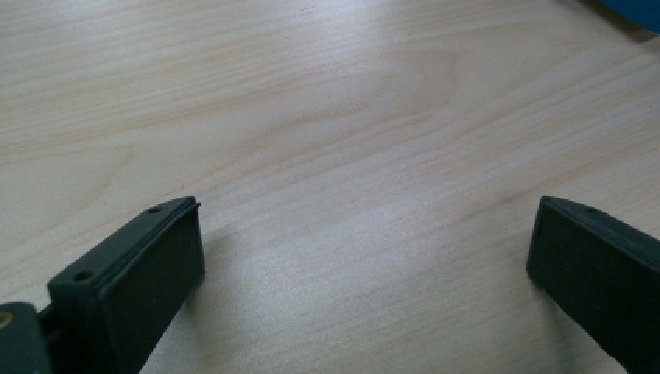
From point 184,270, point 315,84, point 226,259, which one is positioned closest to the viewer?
point 184,270

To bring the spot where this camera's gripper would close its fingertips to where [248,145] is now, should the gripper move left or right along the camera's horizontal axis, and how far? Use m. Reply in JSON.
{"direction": "left", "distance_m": 0.038}

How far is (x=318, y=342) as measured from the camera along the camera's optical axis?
0.293 feet

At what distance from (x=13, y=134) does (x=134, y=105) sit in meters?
0.042

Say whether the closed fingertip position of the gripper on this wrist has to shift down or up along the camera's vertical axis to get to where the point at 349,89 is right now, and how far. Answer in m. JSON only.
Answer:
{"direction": "up", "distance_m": 0.044}

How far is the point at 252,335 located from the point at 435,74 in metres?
0.112

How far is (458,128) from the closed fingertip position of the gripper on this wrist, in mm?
46

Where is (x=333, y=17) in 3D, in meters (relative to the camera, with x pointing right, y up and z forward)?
(0.002, 0.074, 0.147)

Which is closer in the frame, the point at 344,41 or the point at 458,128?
the point at 458,128

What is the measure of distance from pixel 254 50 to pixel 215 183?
61 mm

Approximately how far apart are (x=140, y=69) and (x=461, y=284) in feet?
0.462

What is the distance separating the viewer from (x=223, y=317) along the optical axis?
0.092 meters

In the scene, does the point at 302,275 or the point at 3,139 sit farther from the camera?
the point at 3,139

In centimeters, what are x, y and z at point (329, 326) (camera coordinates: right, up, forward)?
(0.0, -3.8, 9.1)

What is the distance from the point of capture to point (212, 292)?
0.314ft

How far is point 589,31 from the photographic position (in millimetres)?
142

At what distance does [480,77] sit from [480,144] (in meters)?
0.032

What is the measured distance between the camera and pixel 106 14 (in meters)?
0.149

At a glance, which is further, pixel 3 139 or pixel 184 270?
pixel 3 139

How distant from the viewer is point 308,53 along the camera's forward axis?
13.7cm

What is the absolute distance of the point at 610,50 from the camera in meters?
0.137

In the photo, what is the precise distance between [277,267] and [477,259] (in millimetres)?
58

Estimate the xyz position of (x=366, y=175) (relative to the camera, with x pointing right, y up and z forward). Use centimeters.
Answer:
(1.2, 0.4, 11.2)

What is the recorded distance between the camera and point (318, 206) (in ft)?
0.351

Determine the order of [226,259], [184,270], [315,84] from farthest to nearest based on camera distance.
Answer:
1. [315,84]
2. [226,259]
3. [184,270]

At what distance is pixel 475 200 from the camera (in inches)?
4.21

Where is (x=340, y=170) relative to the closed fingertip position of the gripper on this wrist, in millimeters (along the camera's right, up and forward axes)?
(-6, 13, -1)
